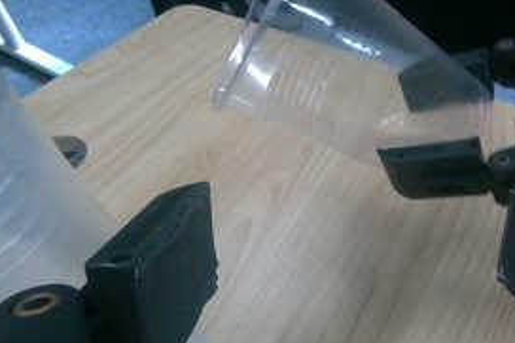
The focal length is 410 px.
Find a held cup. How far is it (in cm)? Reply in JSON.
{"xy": [345, 84], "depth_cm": 14.0}
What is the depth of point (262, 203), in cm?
29.1
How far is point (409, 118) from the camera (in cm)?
15.2
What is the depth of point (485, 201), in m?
0.296
